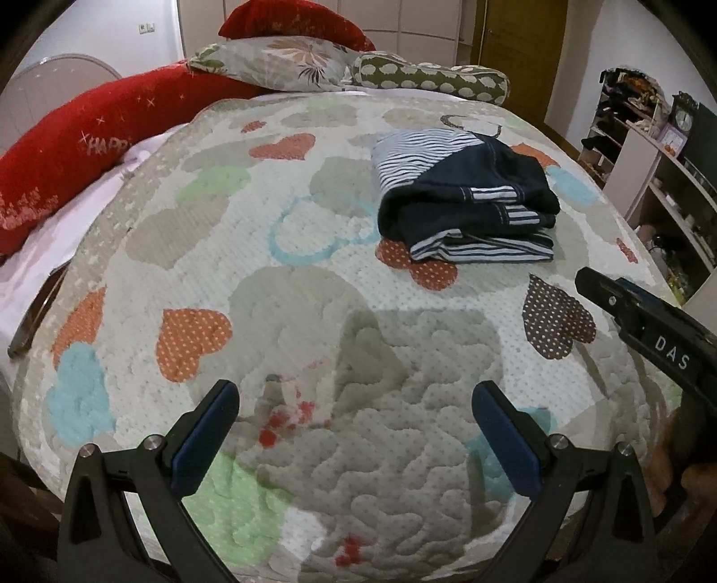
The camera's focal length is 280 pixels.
dist the surface at column 230, row 120 to the surface at column 257, row 156 (cm): 22.6
dist the surface at column 359, row 510 to the surface at column 529, row 255 (cm): 21.7
dist the surface at column 201, row 331 to the surface at column 141, row 408 (cm): 6.9
the surface at column 436, row 492 distance from viewpoint (cm): 11.1
larger camera distance the surface at column 529, row 255 or the surface at column 359, row 510: surface at column 529, row 255
the surface at column 201, row 331 depth from viewpoint (cm): 16.2
the surface at column 141, row 408 depth (cm): 12.8
